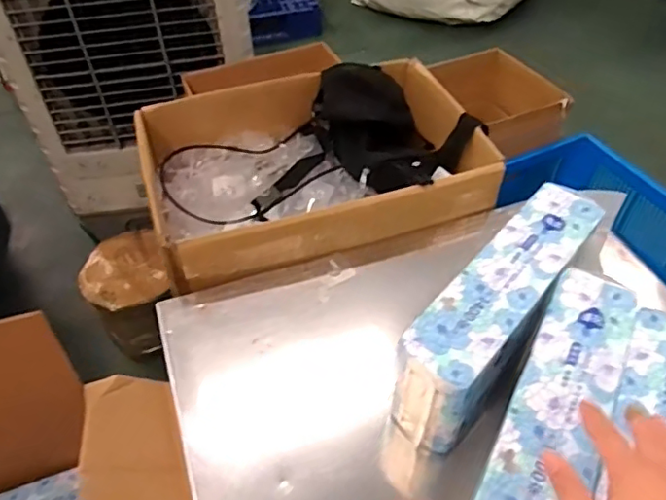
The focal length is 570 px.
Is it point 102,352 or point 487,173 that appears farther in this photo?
point 102,352

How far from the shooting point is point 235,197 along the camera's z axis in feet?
3.324

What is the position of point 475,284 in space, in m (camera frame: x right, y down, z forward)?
(0.164, 0.040, 0.660)

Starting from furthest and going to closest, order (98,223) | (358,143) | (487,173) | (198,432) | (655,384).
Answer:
(98,223) → (358,143) → (487,173) → (198,432) → (655,384)

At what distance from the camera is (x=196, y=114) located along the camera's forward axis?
1124mm

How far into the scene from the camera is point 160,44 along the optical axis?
4.624 feet

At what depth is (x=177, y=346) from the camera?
31.39 inches

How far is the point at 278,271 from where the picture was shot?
2.958ft

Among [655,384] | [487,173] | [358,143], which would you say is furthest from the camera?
[358,143]

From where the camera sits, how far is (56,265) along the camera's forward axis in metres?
1.947

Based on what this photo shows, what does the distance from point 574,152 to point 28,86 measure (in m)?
1.475

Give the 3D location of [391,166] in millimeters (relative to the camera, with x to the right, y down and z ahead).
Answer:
(104, -148, 1021)

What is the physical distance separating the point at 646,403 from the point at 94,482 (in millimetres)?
585

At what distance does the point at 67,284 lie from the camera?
1935 millimetres

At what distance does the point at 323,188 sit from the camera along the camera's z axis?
3.483 feet

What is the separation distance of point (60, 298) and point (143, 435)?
1.340 metres

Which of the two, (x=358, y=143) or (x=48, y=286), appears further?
(x=48, y=286)

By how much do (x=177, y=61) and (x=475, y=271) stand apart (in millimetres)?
1097

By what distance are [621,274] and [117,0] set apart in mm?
1213

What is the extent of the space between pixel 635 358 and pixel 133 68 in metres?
1.314

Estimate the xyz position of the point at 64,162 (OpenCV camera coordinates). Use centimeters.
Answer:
(-74.8, -24.2, 160.2)

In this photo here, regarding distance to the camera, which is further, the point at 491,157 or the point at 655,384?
the point at 491,157

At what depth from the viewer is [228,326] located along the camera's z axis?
826 millimetres
